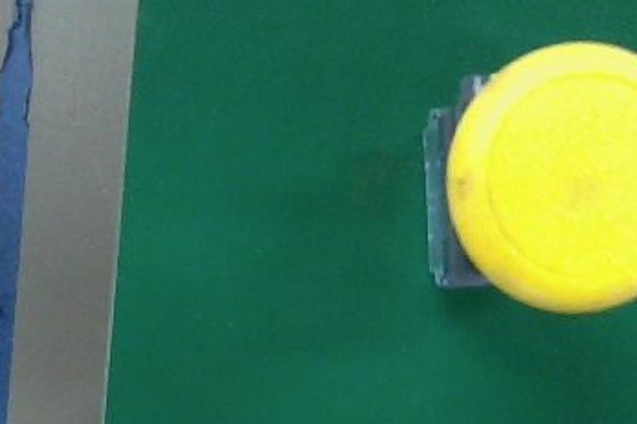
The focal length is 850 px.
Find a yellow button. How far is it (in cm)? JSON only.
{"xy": [577, 177], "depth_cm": 13.9}
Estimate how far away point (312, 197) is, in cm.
19.0
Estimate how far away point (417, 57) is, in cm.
18.8
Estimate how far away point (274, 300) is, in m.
0.192
